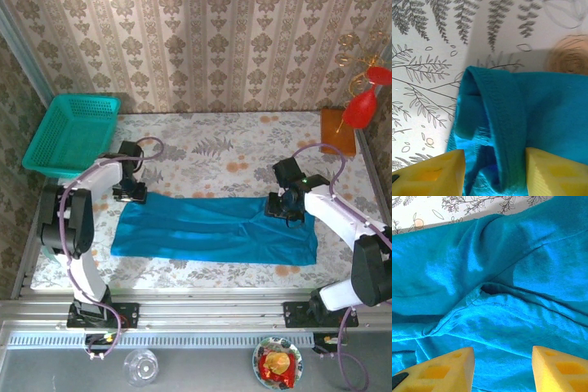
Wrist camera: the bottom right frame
end effector approach offset of the t-shirt @ (504,318)	5cm
